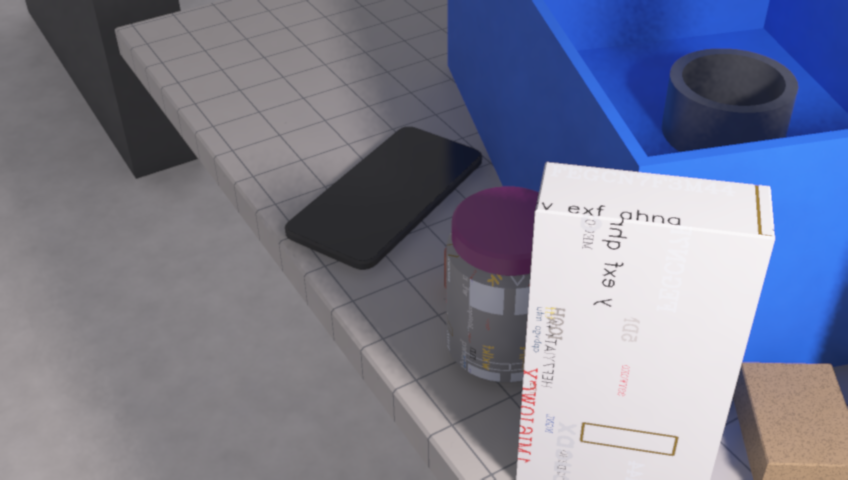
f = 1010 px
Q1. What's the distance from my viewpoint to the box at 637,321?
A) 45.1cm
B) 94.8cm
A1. A) 45.1cm

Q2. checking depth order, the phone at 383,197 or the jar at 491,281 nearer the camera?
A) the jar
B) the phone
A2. A) the jar

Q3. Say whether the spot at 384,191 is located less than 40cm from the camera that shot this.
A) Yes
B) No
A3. B) No

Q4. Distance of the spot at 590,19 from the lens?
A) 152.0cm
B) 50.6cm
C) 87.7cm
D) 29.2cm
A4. C) 87.7cm

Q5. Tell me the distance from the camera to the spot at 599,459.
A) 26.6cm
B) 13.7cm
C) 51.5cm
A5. C) 51.5cm

